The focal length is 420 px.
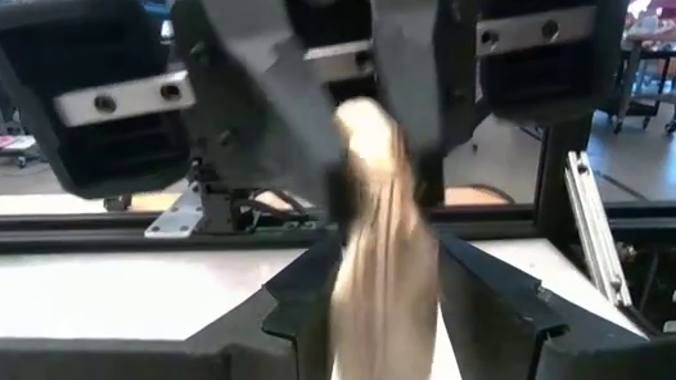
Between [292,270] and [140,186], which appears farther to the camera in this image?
[140,186]

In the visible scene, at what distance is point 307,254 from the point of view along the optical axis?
92 millimetres

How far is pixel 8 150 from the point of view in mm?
3236

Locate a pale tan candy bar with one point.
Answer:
[381, 279]

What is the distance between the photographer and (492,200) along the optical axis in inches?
20.34

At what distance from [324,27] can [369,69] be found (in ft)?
0.067

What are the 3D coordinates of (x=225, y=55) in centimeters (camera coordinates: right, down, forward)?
(-3.0, -3.6, 11.3)

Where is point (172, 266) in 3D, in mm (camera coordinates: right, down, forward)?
(-164, 76, 421)

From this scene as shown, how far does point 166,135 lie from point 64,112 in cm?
3.0

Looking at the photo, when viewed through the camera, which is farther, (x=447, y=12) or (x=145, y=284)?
(x=145, y=284)

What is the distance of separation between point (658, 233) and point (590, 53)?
399mm

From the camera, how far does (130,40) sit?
0.127m

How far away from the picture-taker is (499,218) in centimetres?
46.4

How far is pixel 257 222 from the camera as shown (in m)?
0.469

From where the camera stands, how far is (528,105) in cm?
14.5

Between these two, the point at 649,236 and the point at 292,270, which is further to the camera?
the point at 649,236

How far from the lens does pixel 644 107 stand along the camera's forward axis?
376.2cm

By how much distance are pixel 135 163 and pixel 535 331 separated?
13.1 cm
